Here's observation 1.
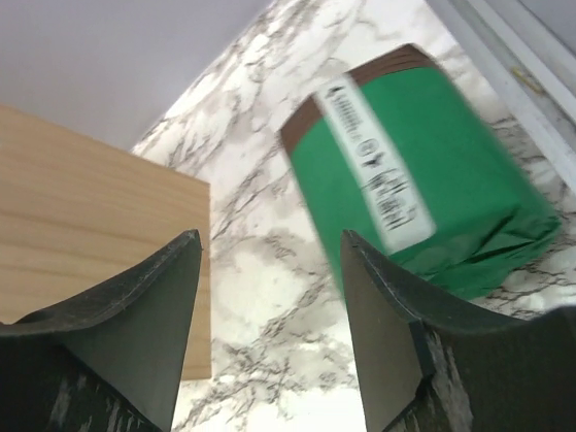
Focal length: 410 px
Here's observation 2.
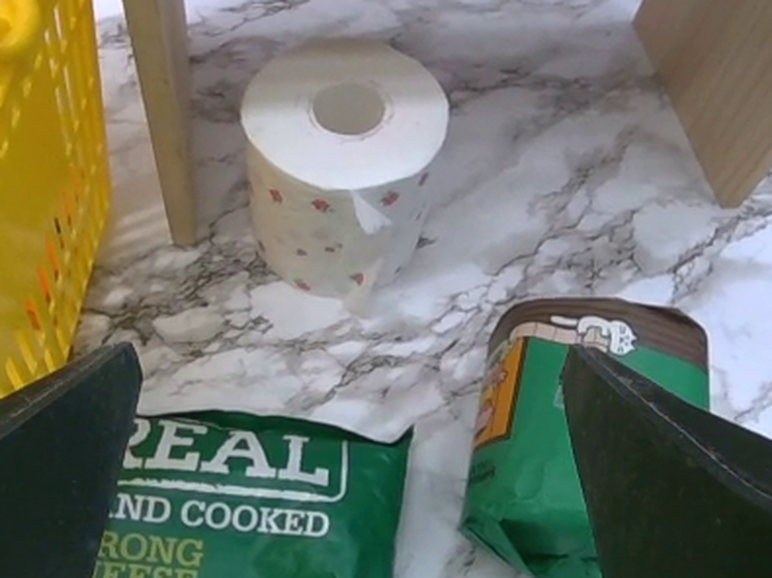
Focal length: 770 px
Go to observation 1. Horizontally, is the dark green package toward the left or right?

right

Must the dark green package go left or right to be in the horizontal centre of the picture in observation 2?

left

